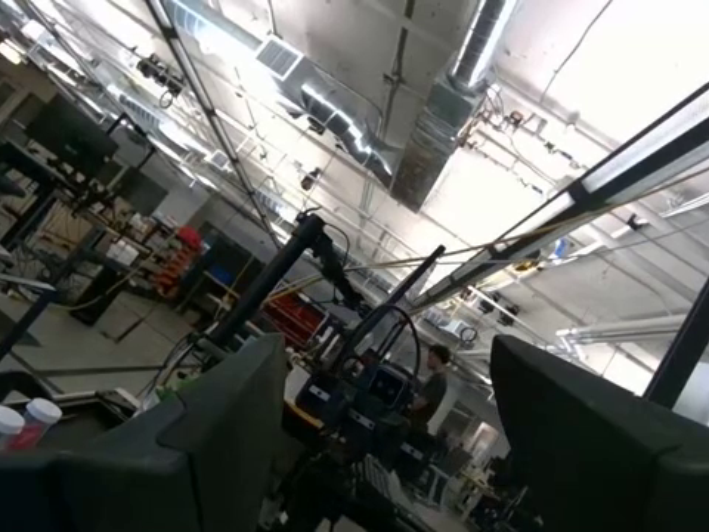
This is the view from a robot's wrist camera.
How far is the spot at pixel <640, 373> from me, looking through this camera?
3.71 m

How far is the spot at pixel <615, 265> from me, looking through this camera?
3.24 m

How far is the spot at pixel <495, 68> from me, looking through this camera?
2.45 m

